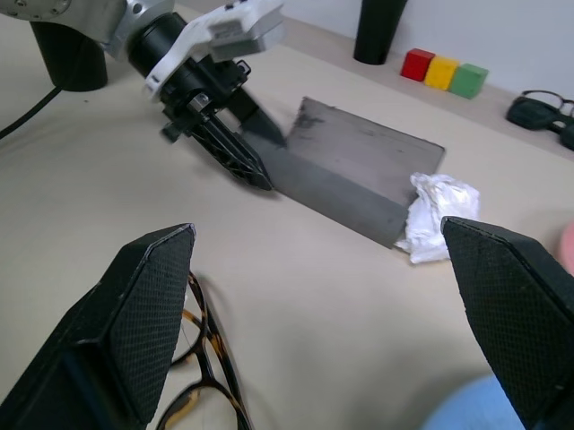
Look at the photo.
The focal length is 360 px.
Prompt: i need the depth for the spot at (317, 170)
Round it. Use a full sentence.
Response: The scene depth at the spot at (317, 170) is 28 centimetres.

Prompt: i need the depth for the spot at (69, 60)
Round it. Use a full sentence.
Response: The scene depth at the spot at (69, 60) is 38 centimetres.

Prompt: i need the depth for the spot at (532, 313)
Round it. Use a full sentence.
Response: The scene depth at the spot at (532, 313) is 6 centimetres.

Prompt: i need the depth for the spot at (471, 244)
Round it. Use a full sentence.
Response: The scene depth at the spot at (471, 244) is 9 centimetres.

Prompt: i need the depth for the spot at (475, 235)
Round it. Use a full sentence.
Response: The scene depth at the spot at (475, 235) is 8 centimetres.

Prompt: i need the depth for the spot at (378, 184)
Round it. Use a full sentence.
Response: The scene depth at the spot at (378, 184) is 34 centimetres.

